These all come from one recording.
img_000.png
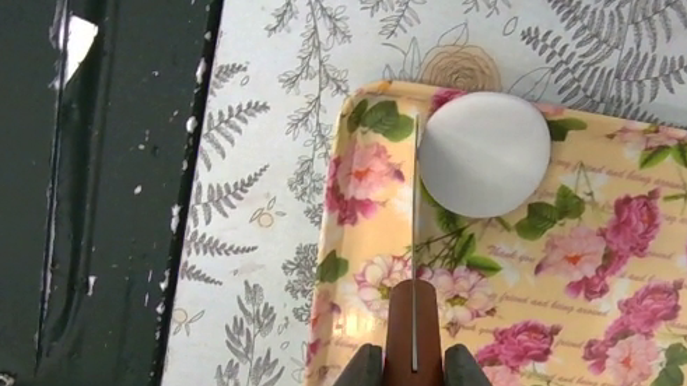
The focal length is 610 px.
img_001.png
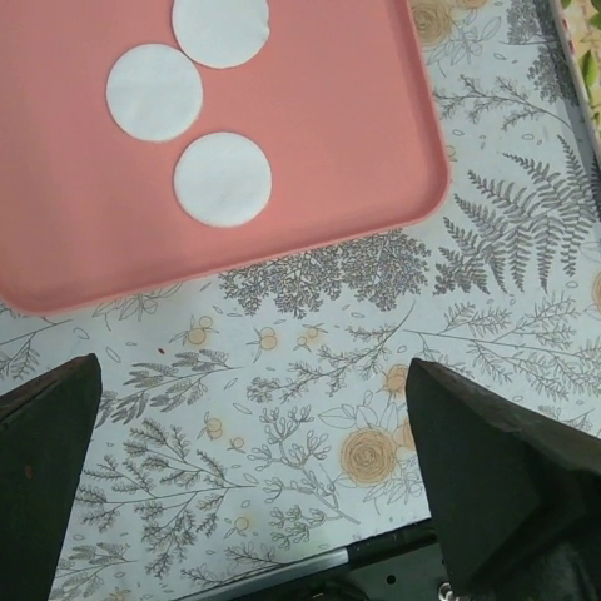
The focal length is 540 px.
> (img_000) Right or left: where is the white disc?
Right
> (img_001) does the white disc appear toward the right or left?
Left
